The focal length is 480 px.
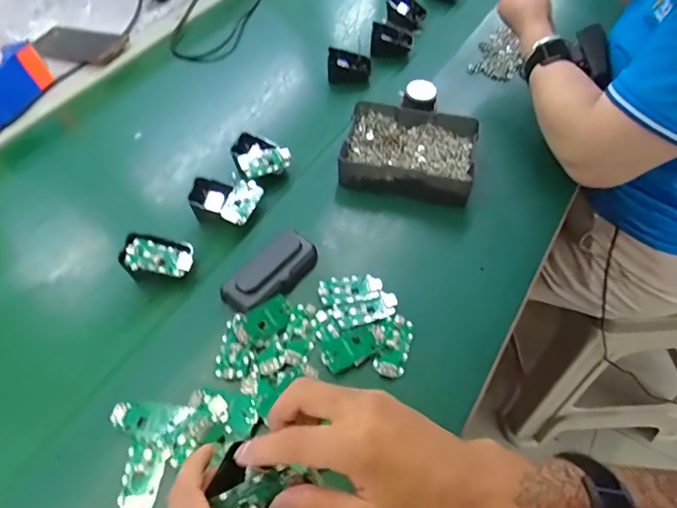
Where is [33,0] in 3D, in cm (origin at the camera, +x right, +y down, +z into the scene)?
(-54.9, -45.7, 86.4)

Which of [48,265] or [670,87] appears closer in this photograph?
[670,87]

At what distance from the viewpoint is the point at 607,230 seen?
0.672 metres

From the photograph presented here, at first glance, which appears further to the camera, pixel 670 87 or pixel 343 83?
pixel 343 83

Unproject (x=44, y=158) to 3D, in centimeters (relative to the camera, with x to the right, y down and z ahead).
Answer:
(-47.4, -15.4, 77.2)

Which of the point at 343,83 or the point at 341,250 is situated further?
the point at 343,83

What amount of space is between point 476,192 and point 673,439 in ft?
2.931

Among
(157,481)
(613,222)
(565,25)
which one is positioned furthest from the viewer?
(565,25)

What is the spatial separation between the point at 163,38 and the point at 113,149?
0.678 ft

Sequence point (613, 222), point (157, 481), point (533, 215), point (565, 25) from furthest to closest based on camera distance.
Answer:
point (565, 25), point (613, 222), point (533, 215), point (157, 481)

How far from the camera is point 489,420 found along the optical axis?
1118 mm

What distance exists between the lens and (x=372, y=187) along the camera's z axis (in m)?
0.584

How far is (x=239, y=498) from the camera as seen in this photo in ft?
0.964

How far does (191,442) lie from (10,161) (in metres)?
0.585

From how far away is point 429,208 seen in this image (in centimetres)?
58.4

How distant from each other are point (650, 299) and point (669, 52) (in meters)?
0.372

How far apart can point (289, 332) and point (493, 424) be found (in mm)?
828

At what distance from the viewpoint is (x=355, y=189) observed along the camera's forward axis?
0.590m

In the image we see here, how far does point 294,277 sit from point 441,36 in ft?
1.749

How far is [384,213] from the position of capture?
1.900 feet

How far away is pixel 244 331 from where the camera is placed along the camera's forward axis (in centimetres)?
46.1

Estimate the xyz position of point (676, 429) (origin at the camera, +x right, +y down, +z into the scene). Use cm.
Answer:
(74.7, 38.7, 105.7)

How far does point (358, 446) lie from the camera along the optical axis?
0.260 meters
